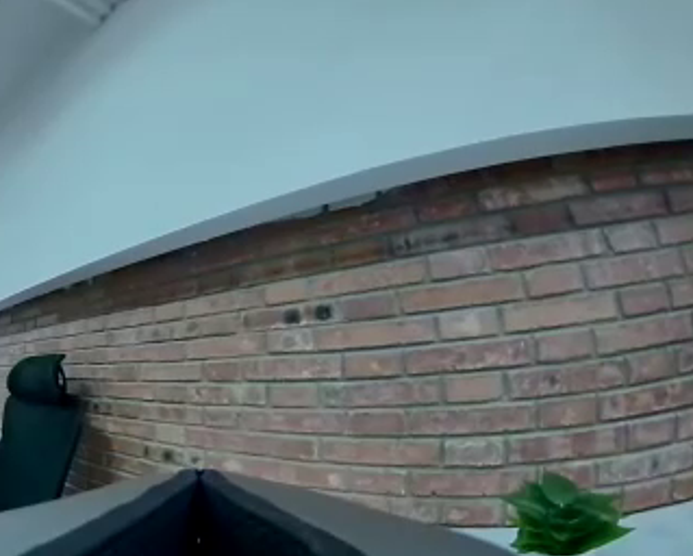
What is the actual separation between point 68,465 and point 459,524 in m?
0.99

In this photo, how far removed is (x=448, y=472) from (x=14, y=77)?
3.05 m

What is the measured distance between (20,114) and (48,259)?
1.33 meters

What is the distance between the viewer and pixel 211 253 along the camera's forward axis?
0.81m

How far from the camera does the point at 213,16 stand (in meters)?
0.84

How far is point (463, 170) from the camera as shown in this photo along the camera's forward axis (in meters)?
0.67

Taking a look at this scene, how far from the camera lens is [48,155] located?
0.97 m

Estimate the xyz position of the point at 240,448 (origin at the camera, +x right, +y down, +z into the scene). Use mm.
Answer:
(-224, 401, 676)

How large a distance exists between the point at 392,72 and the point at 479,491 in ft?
2.62

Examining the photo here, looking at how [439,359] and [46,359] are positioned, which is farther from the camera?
[46,359]

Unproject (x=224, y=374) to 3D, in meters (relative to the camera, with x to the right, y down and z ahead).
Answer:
(-0.281, 0.235, 0.728)

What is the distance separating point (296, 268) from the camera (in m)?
0.75

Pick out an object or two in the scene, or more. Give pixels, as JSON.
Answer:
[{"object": "plant", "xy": [568, 511]}]

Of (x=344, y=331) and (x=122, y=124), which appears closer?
(x=344, y=331)

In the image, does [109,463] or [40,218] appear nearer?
[109,463]

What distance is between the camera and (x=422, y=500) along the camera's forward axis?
58.5 cm

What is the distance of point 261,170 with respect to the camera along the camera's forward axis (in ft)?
2.19

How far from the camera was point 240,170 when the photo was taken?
680mm
